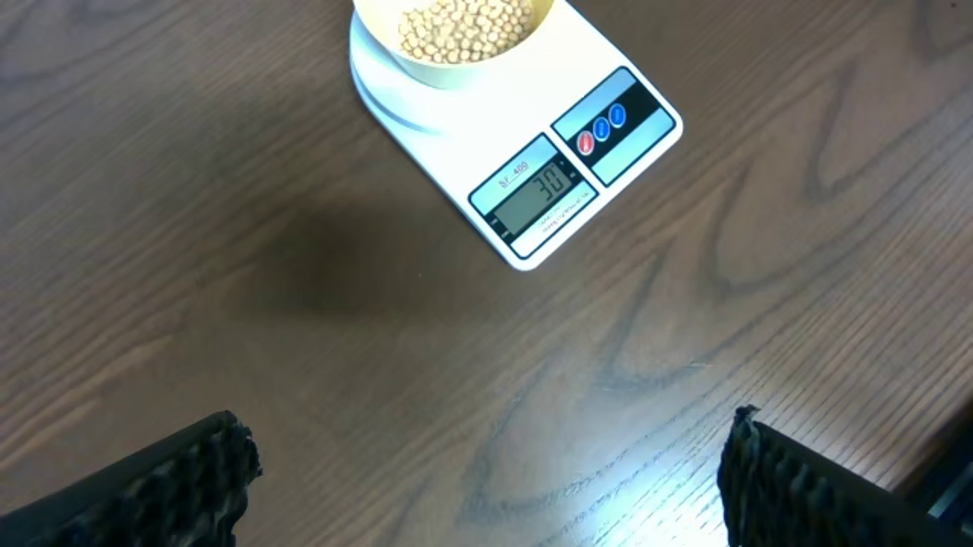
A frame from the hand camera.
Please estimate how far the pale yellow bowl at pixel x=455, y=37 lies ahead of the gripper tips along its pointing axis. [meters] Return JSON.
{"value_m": 0.261}
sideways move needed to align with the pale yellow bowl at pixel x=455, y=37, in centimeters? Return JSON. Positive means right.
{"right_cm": -2.1}
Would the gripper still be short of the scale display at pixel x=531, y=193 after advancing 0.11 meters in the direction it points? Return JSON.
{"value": true}
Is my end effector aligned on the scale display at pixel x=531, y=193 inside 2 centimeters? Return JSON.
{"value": false}
